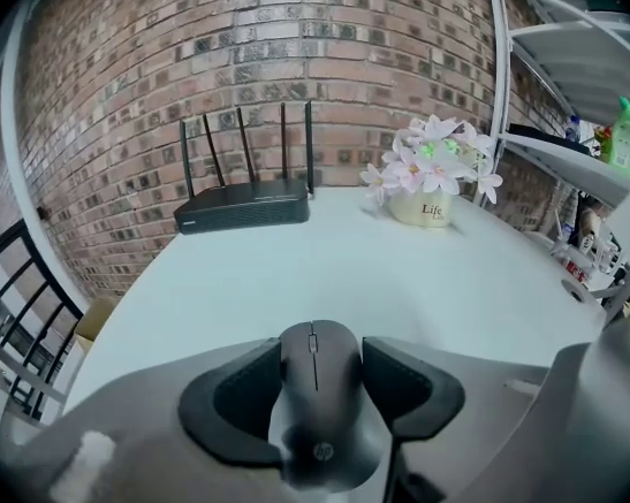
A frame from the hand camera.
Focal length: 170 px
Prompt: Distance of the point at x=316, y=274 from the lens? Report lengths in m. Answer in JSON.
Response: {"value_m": 0.197}

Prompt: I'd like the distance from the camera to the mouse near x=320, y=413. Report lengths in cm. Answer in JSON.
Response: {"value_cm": 6.8}

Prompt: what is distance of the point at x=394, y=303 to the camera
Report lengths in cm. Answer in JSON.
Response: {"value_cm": 15.9}

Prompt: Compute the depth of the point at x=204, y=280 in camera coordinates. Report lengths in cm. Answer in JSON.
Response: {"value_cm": 18.9}

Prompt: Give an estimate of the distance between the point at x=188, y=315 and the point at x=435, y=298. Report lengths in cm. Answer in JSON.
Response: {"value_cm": 25.6}

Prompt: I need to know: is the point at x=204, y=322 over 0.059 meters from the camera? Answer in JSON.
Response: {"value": true}

